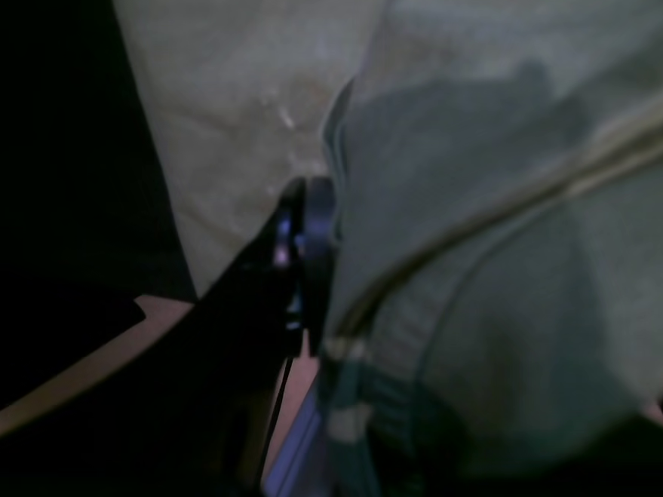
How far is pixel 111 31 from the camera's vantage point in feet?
0.633

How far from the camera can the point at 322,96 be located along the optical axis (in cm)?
17.7

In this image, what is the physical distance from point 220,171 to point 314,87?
6.5 cm

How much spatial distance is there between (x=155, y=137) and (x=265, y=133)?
0.193 feet

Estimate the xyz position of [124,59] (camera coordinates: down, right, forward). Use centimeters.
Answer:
(-8.9, -9.7, 19.7)

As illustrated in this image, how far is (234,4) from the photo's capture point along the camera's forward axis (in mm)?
172

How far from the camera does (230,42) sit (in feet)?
0.587

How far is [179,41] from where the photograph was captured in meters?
0.185

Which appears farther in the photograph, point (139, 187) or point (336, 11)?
point (139, 187)

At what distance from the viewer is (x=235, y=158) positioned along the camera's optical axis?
0.665 feet

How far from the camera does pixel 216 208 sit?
218 millimetres

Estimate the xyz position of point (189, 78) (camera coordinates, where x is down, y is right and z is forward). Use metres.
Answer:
(-0.078, -0.065, 0.191)

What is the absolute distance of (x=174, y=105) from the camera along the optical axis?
198mm

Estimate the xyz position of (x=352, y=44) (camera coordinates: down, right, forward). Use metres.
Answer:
(-0.082, 0.009, 0.165)

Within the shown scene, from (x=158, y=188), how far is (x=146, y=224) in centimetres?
2.5

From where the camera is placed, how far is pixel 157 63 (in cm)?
19.2

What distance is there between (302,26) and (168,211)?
12.0cm

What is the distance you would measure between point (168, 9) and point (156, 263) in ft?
0.438

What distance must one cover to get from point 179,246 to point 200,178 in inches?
1.79
